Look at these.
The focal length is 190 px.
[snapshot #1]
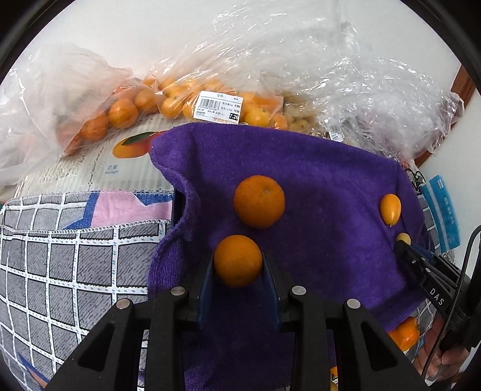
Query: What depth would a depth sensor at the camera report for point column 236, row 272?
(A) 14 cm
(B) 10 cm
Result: B
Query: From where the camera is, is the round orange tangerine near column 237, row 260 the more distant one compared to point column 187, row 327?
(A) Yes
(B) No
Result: A
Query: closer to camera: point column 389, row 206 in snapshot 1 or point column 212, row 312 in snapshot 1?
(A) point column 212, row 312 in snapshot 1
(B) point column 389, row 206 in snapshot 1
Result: A
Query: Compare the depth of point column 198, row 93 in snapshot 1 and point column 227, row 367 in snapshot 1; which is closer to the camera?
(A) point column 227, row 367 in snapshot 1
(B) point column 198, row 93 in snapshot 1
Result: A
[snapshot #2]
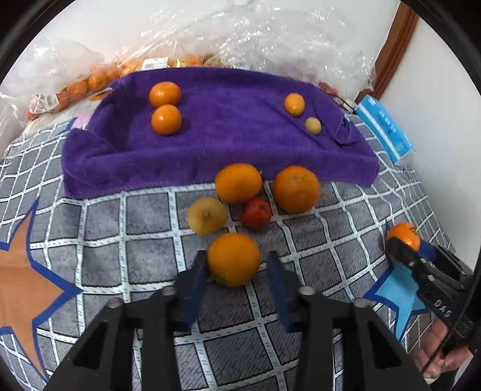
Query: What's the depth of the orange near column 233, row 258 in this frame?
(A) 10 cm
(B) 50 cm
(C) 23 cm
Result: A
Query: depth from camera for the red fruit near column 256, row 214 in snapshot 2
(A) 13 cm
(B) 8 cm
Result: A
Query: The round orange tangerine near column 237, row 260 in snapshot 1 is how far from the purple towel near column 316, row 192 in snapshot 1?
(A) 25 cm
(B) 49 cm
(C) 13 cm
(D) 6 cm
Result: C
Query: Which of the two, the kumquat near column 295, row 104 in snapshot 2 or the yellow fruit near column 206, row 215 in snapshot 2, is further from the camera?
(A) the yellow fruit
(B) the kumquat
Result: B
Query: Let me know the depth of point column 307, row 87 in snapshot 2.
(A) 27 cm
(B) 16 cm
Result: A
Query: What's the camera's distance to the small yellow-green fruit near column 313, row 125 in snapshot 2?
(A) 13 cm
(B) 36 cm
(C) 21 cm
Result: C
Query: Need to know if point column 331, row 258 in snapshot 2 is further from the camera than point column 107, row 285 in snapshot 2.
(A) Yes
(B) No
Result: A
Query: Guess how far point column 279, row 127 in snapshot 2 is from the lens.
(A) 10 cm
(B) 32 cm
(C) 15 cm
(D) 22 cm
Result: D
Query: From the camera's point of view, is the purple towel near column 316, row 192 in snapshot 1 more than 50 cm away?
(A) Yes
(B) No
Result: B
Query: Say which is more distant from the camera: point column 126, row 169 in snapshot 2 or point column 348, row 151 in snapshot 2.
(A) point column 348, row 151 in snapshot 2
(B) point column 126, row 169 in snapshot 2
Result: A
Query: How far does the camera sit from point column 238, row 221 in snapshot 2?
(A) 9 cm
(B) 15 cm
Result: B
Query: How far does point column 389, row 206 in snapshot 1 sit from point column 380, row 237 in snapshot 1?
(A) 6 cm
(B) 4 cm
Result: B
